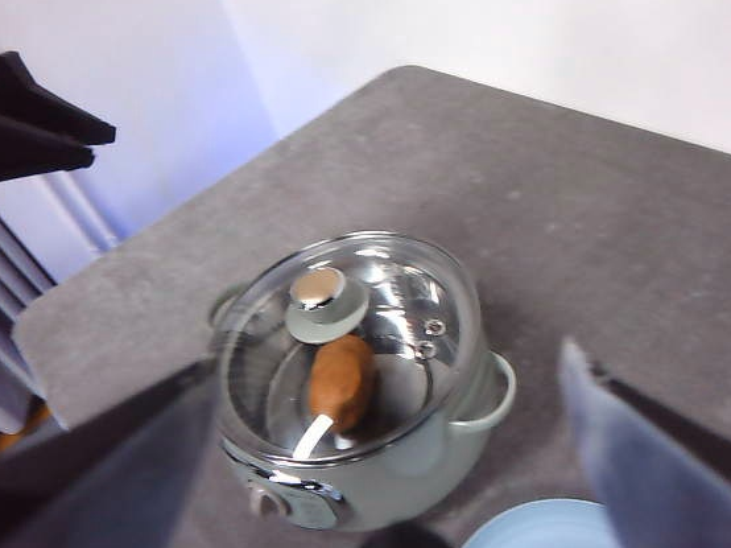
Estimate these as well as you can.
Taking the top-left corner as the origin, which would have the maximum y pixel coordinate, the orange-brown potato or the lid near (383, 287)? Return JSON.
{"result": "the orange-brown potato"}
Within the frame, could more equal-width items be lined up side by side to the right of the plate near (545, 535) than to its left? Return JSON.
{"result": "no"}
Ranked by vertical place in the image, with rank 1 nearest the top edge, which of the orange-brown potato or the lid has the lower-numbered rank? Return JSON.
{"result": "the lid"}
